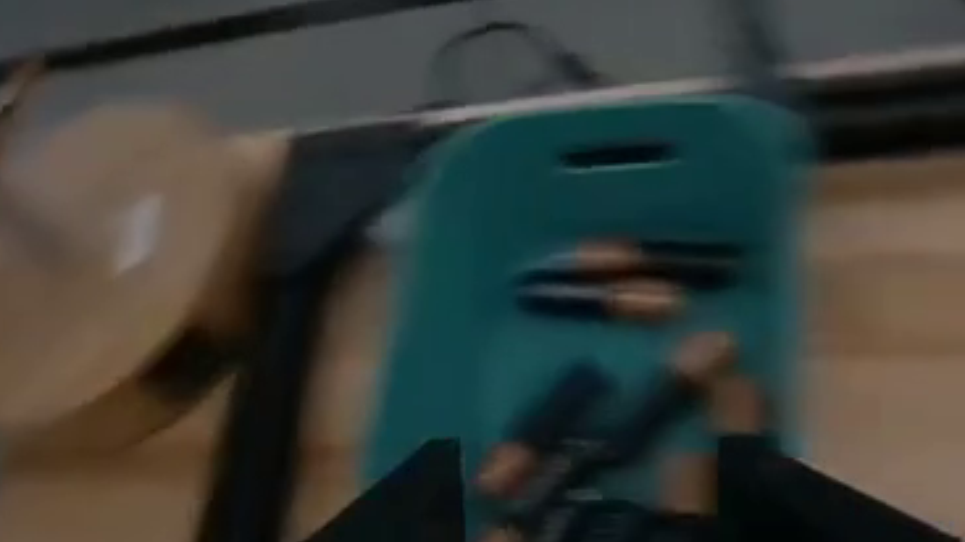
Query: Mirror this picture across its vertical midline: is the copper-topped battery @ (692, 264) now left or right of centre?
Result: left
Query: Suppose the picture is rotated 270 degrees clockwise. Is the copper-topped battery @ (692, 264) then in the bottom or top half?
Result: top
